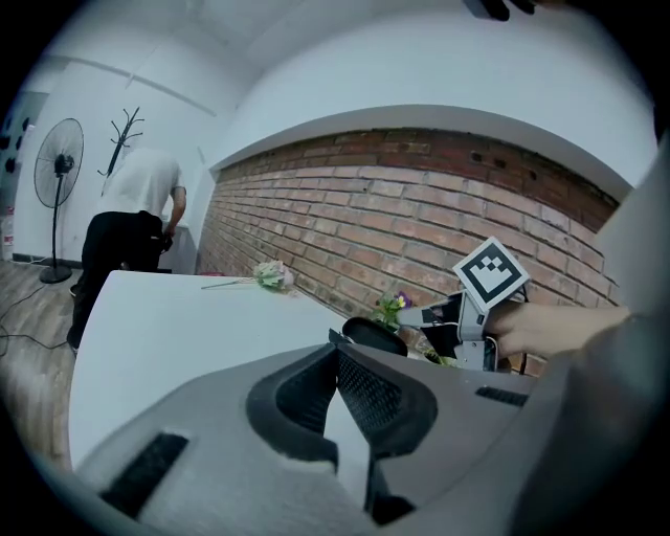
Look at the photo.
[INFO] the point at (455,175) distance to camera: 36 centimeters
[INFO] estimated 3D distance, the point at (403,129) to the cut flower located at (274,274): 72 centimeters
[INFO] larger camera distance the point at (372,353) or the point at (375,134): the point at (375,134)
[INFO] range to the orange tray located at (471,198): not visible
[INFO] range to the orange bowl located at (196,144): not visible
